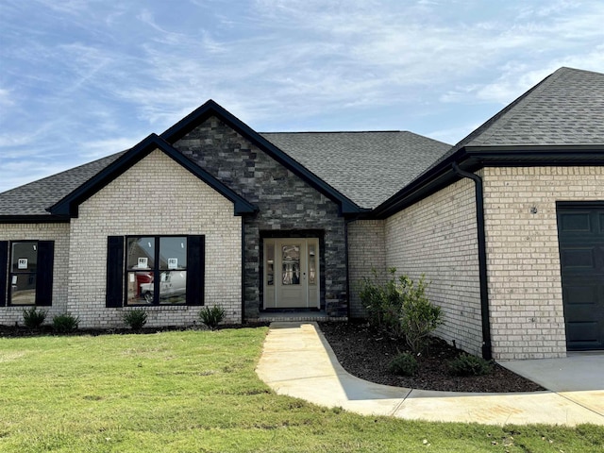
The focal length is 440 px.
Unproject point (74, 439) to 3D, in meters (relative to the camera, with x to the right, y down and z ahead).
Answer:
(-2.09, 1.95, 4.01)

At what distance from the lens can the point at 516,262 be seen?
697cm

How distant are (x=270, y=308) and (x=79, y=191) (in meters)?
6.88

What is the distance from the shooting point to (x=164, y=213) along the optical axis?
468 inches

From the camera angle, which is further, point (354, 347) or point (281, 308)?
point (281, 308)

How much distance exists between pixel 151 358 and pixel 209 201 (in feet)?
17.4

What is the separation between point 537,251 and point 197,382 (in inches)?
220

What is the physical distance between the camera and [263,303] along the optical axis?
1467 cm

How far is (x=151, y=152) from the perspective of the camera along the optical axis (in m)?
12.0

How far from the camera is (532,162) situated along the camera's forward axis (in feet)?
23.2

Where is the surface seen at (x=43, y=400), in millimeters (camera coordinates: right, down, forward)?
(-3072, 2073, 5199)

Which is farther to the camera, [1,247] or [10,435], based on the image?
[1,247]

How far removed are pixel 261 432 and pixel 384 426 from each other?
1.18 metres

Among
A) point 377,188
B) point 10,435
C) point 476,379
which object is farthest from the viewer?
point 377,188

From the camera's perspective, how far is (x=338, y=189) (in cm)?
1431

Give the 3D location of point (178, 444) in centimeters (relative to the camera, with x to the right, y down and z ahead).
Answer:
(-108, 192, 384)

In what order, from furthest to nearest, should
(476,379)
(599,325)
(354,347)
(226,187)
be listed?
(226,187) > (354,347) > (599,325) > (476,379)

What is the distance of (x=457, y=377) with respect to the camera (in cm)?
603

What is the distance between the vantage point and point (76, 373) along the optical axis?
6559mm

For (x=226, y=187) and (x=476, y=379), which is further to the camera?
(x=226, y=187)

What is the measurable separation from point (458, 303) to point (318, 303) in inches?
287

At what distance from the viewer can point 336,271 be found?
12625mm

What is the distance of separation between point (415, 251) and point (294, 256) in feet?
17.5
